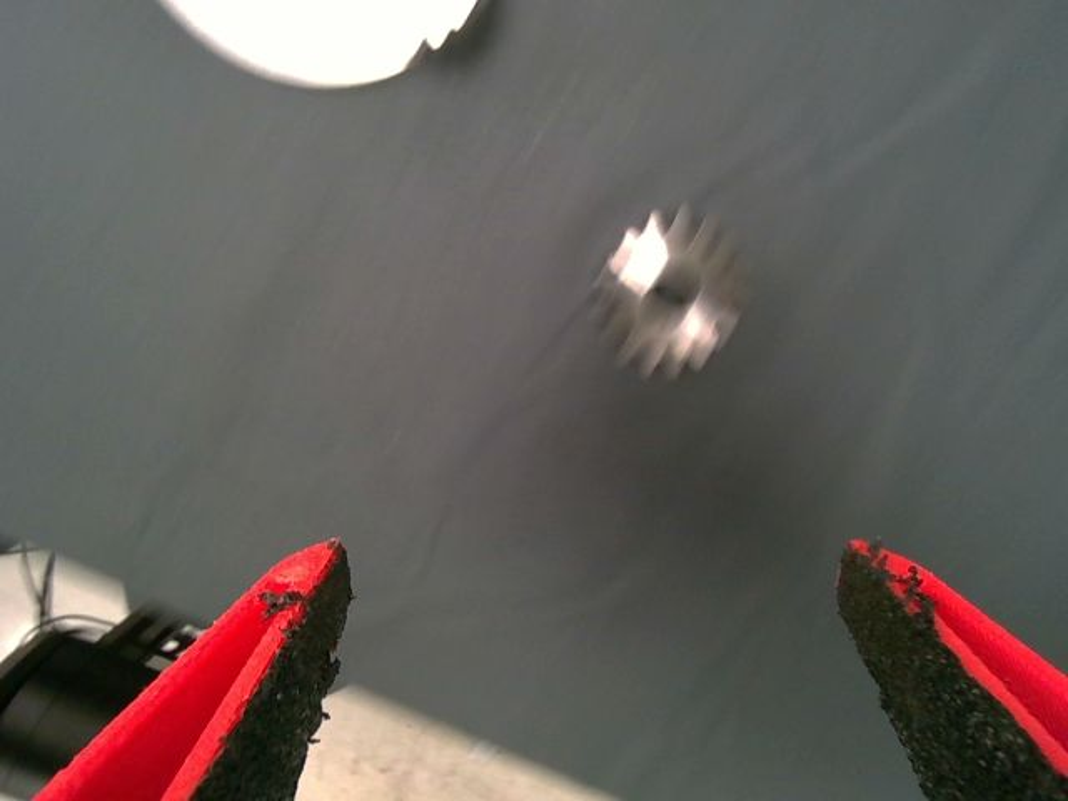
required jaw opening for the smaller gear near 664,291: 5.3 centimetres
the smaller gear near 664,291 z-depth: 24.8 centimetres
